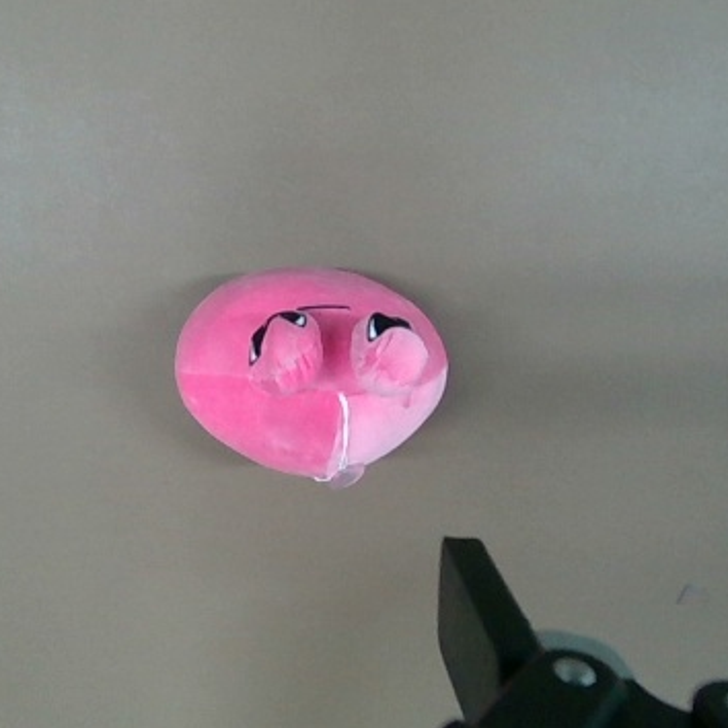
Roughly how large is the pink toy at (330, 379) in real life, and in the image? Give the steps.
Physical span: about 17.5 cm
Edges: (194, 311), (420, 424)
Span in pixels = sqrt((420 - 194)^2 + (424 - 311)^2) = 253 px
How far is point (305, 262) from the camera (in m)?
0.637
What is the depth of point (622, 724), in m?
0.098
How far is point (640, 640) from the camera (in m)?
0.668
